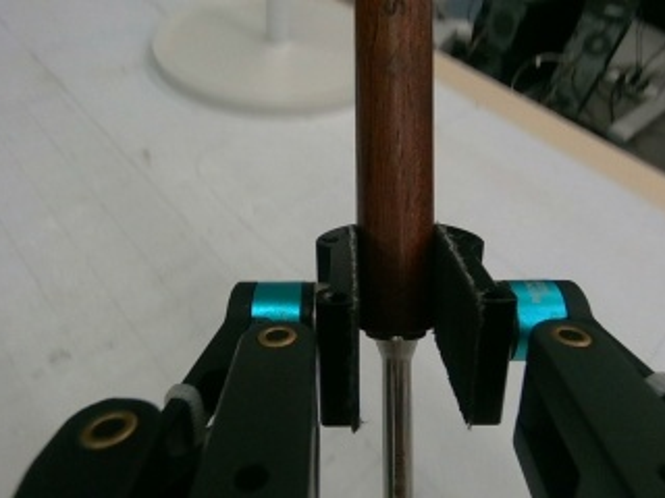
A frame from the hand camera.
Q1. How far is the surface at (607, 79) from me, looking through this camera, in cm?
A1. Estimated at 176.8 cm.

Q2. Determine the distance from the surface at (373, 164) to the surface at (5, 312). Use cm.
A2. About 20.7 cm, straight-line.

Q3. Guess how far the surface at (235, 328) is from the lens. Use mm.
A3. 80 mm.

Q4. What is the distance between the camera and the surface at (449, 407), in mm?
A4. Close to 199 mm.

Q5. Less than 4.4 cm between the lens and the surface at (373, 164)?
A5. no

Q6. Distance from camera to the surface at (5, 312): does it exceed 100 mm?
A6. yes

